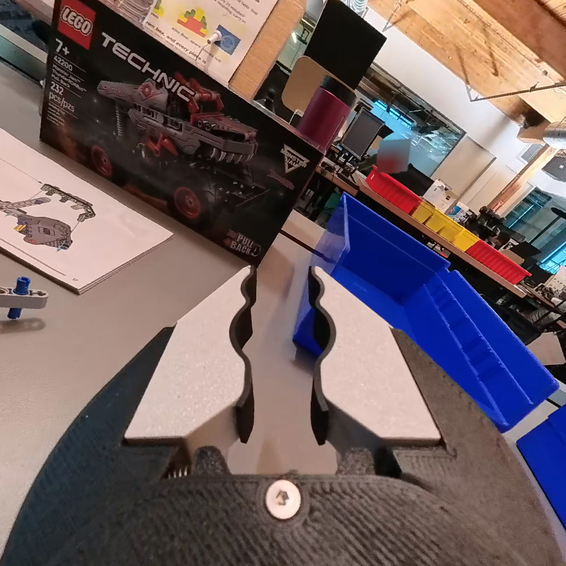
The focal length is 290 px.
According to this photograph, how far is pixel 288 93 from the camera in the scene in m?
1.49

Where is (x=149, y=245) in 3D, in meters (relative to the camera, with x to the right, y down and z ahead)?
(-0.121, -0.033, 0.267)

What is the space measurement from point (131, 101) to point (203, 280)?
0.599 feet

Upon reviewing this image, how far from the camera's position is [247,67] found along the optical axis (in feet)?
1.27

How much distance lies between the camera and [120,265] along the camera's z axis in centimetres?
22.8

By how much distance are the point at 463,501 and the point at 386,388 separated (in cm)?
2.6

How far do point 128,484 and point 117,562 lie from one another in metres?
0.01

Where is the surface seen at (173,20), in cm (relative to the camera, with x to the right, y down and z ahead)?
(-13.5, -32.0, 37.4)

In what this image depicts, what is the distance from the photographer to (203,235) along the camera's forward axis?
335mm

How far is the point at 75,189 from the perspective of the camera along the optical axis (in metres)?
0.28

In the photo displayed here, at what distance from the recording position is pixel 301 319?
25.7 centimetres

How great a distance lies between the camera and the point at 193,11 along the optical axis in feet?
1.24

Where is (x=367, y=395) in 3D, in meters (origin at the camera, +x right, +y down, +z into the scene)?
(0.021, 0.028, 0.071)

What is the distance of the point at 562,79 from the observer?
14.659 feet

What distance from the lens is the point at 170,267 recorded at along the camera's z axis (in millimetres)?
262

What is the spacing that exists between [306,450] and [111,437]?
0.16 m
